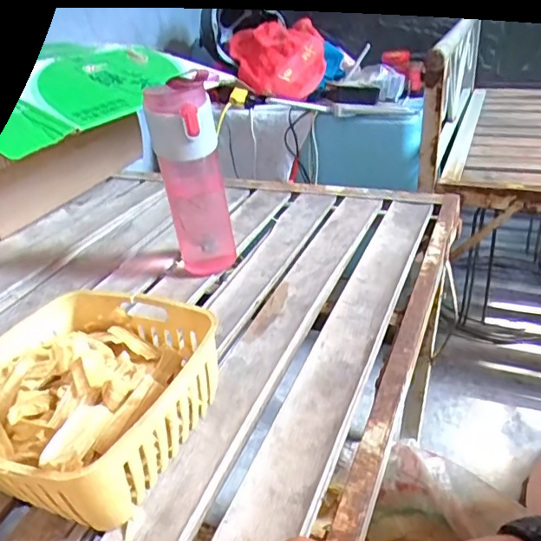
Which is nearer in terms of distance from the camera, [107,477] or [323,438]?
[107,477]

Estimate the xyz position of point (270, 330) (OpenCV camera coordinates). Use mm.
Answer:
(0, 62, 549)

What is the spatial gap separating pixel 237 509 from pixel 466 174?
0.777m

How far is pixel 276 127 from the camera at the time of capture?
1245 mm

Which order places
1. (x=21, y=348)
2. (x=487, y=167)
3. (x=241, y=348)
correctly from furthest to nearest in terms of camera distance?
(x=487, y=167)
(x=241, y=348)
(x=21, y=348)

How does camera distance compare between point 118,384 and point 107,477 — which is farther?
point 118,384

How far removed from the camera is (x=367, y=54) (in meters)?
1.316

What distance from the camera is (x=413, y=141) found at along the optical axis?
1087 mm

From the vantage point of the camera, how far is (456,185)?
929 millimetres

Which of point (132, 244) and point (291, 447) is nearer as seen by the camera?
point (291, 447)

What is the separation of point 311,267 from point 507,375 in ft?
2.038

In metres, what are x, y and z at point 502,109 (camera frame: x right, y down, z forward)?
(0.541, -0.375, 1.247)

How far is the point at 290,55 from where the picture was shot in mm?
1252

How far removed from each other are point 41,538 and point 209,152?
1.292 ft

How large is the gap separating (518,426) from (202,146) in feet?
2.451

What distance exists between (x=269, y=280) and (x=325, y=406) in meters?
0.209

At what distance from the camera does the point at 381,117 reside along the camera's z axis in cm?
116.8

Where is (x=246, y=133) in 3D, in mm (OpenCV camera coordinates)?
(-57, -331, 1287)

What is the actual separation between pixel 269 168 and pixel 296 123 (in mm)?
145

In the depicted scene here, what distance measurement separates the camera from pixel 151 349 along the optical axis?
1.546 ft

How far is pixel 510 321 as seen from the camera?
1.196 metres

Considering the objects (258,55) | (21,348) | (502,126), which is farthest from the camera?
(258,55)

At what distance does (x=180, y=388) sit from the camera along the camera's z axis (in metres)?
0.399
